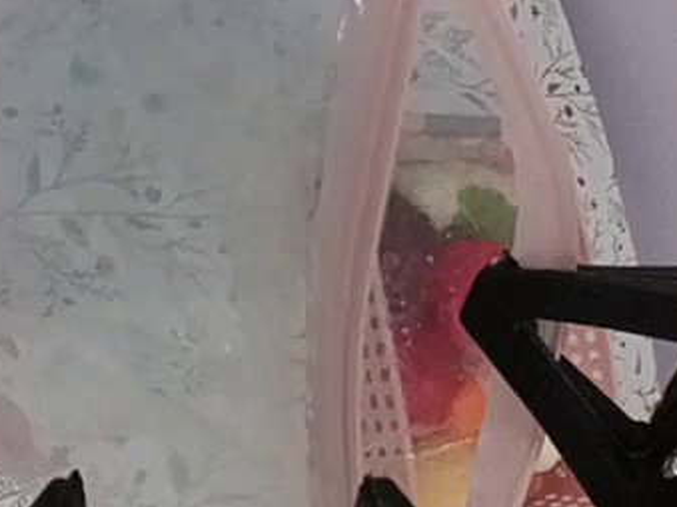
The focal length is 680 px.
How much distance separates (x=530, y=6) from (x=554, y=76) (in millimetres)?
80

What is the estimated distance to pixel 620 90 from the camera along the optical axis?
28.25 inches

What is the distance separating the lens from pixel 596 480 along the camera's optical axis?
14.4 cm

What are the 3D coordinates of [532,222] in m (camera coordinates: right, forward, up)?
(0.046, 0.157, 0.006)

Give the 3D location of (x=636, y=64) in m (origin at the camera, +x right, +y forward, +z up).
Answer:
(0.340, 0.698, 0.198)

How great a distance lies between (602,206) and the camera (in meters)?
0.656

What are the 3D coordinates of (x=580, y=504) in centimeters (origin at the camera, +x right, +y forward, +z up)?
(18.0, 46.2, -18.4)

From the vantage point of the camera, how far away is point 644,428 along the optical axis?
15.4 centimetres

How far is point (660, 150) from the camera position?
0.688 metres

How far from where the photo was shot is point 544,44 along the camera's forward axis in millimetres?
665

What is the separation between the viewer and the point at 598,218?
649 mm

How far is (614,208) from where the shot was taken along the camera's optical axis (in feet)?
2.194

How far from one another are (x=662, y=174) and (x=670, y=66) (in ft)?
0.377

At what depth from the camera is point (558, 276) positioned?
15.1cm
